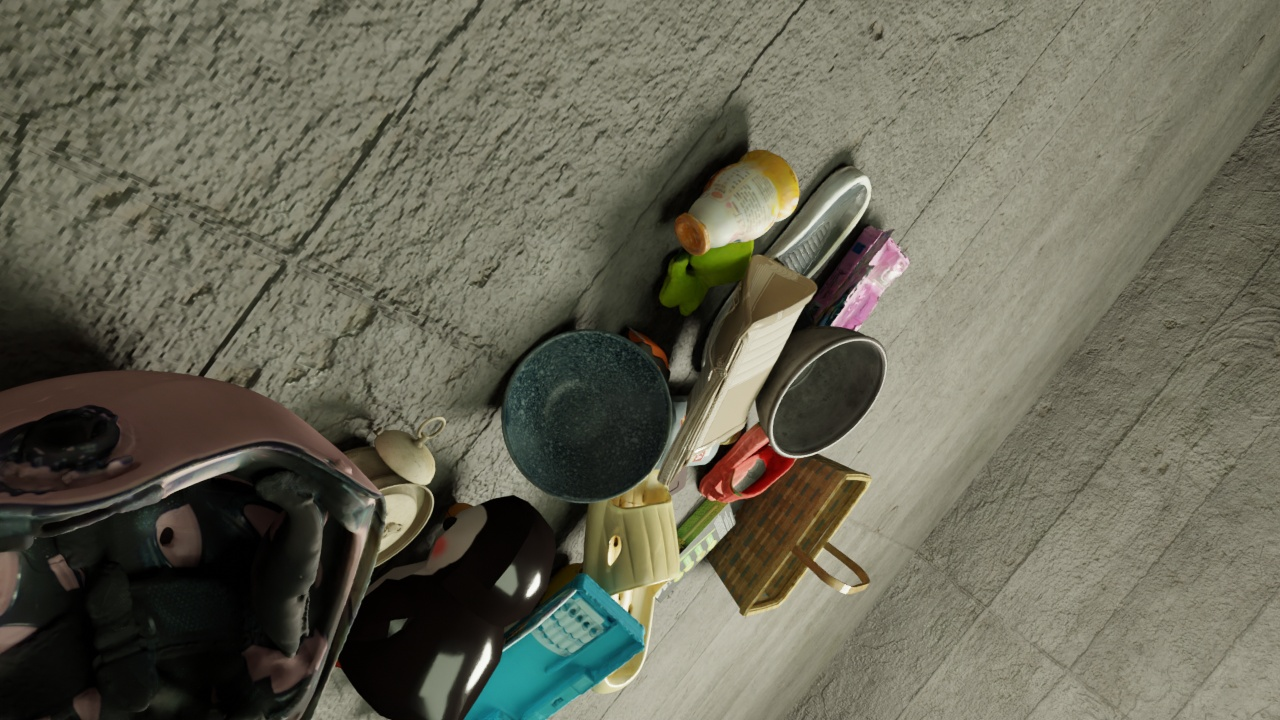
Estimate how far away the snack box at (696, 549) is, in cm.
119.5
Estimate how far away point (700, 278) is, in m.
0.781
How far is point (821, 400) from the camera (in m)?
0.878
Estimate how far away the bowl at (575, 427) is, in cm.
74.3
